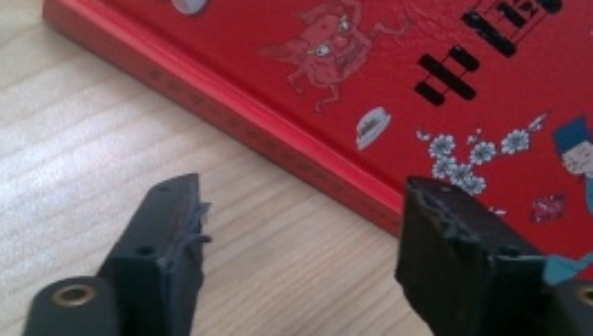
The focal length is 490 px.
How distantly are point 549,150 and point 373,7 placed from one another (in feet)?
0.21

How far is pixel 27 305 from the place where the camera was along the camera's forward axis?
0.09m

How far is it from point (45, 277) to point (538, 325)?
9.1cm

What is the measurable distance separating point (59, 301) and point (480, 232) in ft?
0.21

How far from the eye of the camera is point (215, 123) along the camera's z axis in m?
0.13

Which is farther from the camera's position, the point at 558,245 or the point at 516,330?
the point at 558,245

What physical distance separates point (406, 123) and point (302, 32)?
3.7 cm

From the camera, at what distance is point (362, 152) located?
0.440 ft

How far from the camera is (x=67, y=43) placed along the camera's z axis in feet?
0.40

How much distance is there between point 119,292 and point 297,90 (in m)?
0.07

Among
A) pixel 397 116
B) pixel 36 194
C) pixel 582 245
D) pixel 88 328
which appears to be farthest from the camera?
pixel 582 245

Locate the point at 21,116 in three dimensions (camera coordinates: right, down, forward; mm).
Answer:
(-63, -12, 107)

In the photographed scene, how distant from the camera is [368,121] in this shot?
12.8cm

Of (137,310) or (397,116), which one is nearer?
(137,310)

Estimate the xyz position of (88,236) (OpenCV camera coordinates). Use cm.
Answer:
(-4.7, 1.6, 10.5)

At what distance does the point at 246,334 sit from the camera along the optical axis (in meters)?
0.12

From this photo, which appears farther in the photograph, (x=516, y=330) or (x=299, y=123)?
(x=299, y=123)

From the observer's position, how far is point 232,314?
117mm

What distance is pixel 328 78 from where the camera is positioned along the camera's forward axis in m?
0.12

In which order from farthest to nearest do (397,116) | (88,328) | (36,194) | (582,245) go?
1. (582,245)
2. (397,116)
3. (36,194)
4. (88,328)

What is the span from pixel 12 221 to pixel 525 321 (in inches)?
3.85

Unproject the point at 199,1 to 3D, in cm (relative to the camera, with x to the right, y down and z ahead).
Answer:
(-2.1, -3.6, 10.6)

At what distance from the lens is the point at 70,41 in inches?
4.79
